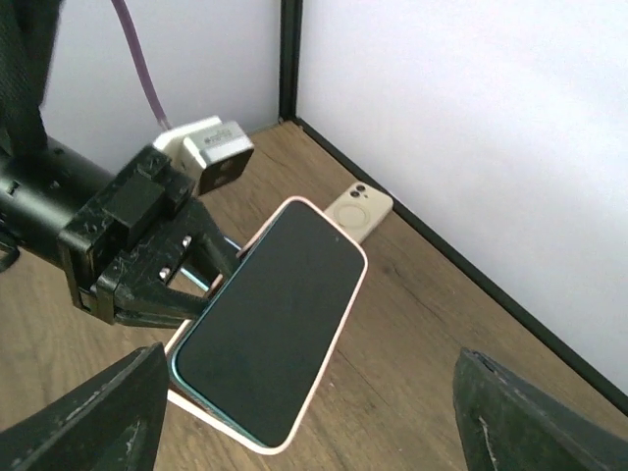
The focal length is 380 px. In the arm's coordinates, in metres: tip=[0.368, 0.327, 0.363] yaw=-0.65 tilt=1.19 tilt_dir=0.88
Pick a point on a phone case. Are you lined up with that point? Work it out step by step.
Phone case: at (201, 409)
Going straight down, the gripper lands: below the picture
Gap right in the picture ≈ -0.043 m
Gap up in the picture ≈ 0.020 m
Picture right, in the arm's axes = (cos(yaw), sin(yaw)) = (cos(-0.65), sin(-0.65)) = (0.796, -0.605)
Picture up, in the arm's axes = (-sin(yaw), cos(yaw)) = (0.605, 0.796)
Move = gap right · picture right + gap up · picture up = -0.043 · (0.796, -0.605) + 0.020 · (0.605, 0.796) = (-0.022, 0.042) m
New position = tip + move = (0.368, 0.327) + (-0.022, 0.042) = (0.346, 0.369) m
Length of the move = √((-0.022)² + 0.042²) = 0.047 m
Lined up (within 0.02 m)? 0.047 ≥ 0.02, so no
